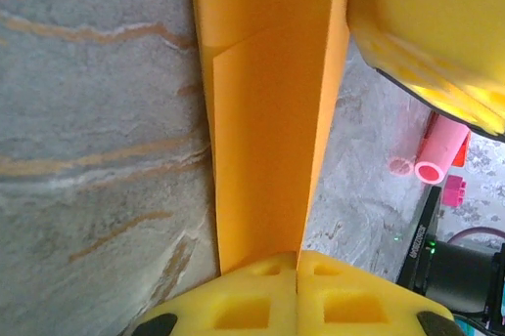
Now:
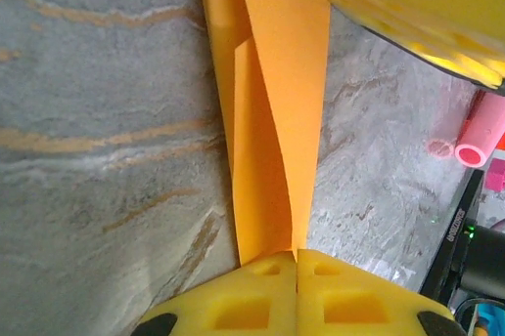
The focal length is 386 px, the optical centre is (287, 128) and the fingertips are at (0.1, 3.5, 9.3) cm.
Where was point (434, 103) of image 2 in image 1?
[394, 122]
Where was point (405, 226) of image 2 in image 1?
[371, 244]
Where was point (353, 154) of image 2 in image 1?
[322, 173]
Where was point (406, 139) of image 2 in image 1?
[370, 157]
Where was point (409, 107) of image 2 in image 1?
[372, 126]
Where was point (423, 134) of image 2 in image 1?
[385, 152]
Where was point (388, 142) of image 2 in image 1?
[353, 160]
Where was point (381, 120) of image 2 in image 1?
[346, 139]
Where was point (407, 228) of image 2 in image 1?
[373, 246]
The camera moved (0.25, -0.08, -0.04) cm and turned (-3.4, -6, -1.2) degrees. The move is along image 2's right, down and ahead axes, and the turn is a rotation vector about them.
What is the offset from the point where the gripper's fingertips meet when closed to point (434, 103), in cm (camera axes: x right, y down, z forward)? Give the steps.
In image 1: (394, 122)
Lens distortion: small
Without the rotation = (394, 122) rotated by (3.4, 6, 1.2) degrees = (440, 101)
Shift in x = 440 - 434 = 6 px, too small to triangulate
Estimated depth ~ 19.9 cm
Right of the camera = (x - centre x) * depth / focal length = (434 - 287) * 19.9 / 386 = 7.6 cm
Down from the camera = (y - centre y) * depth / focal length = (103 - 128) * 19.9 / 386 = -1.3 cm
Offset = (right, down, depth) - fingertips = (7.6, -1.3, 19.9) - (0.1, 3.5, 9.3) = (7.5, -4.8, 10.6) cm
Between the fingers? no
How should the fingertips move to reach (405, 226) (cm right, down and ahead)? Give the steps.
In image 1: (371, 244)
Lens distortion: small
Without the rotation = (371, 244) rotated by (3.4, 6, 1.2) degrees = (410, 224)
Shift in x = 410 - 405 = 5 px, too small to triangulate
Estimated depth ~ 20.6 cm
Right of the camera = (x - centre x) * depth / focal length = (405 - 287) * 20.6 / 386 = 6.3 cm
Down from the camera = (y - centre y) * depth / focal length = (226 - 128) * 20.6 / 386 = 5.2 cm
Offset = (right, down, depth) - fingertips = (6.3, 5.2, 20.6) - (0.1, 3.5, 9.3) = (6.2, 1.7, 11.3) cm
Between the fingers? no
